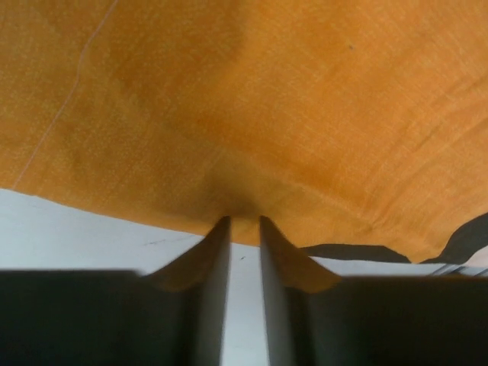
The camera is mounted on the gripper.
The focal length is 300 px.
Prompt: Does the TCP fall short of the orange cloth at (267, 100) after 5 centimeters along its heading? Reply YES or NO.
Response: NO.

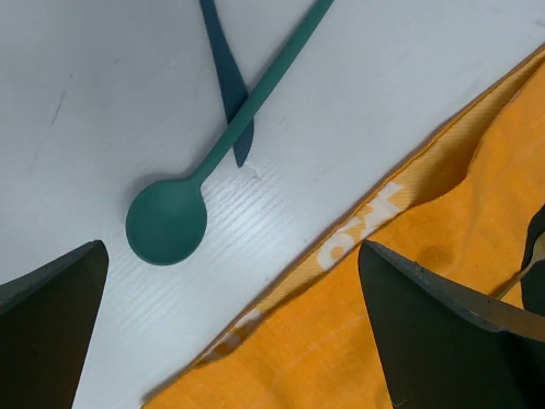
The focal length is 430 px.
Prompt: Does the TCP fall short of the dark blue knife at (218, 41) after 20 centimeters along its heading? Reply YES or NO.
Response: NO.

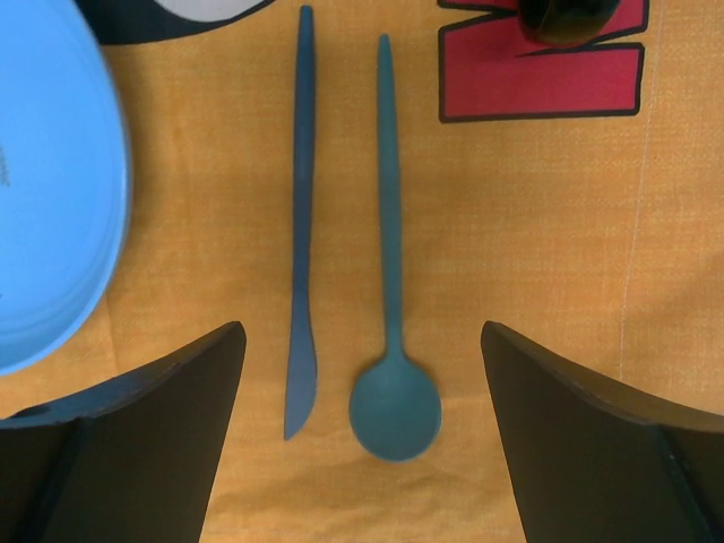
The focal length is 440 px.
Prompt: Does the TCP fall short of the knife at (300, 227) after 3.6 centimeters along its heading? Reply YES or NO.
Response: YES.

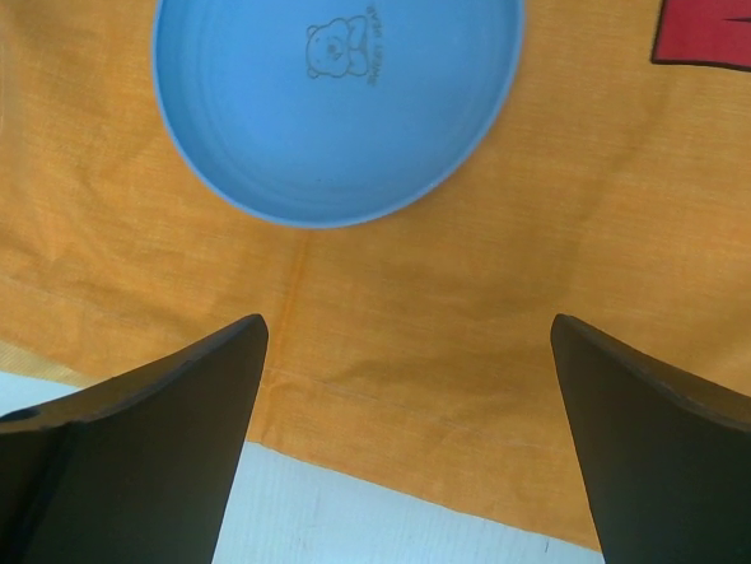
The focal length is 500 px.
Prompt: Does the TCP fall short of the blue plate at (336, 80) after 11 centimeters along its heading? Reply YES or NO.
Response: YES.

